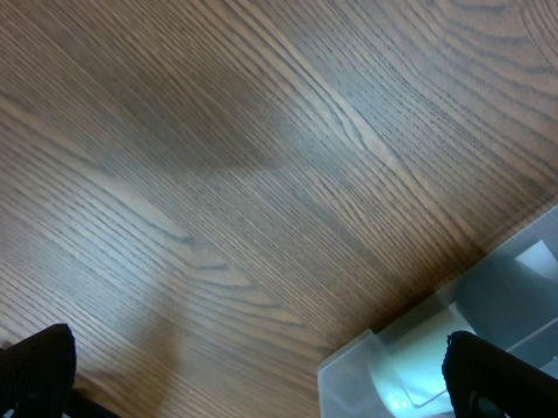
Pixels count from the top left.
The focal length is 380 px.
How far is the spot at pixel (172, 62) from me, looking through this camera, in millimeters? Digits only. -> 263
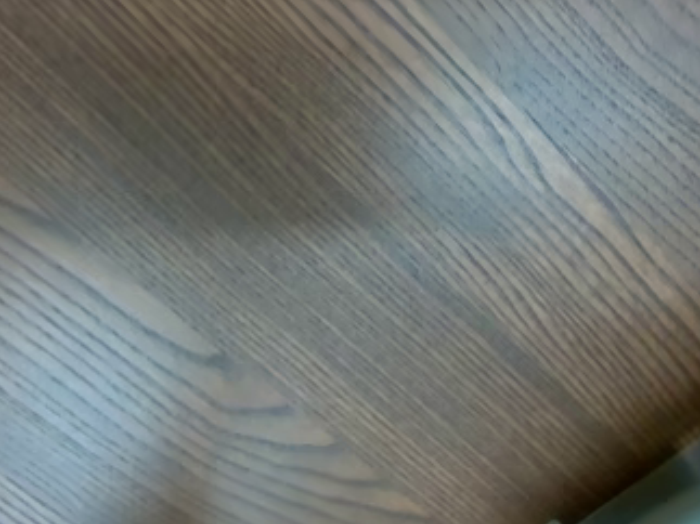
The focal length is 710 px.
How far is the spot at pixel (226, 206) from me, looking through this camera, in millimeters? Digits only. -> 293
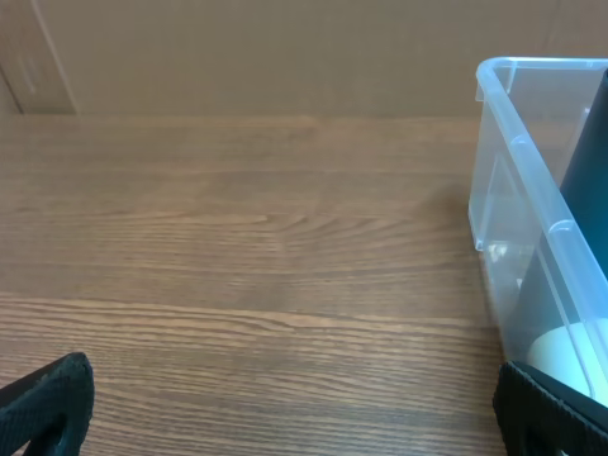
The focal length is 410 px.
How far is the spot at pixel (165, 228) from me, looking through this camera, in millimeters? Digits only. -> 395
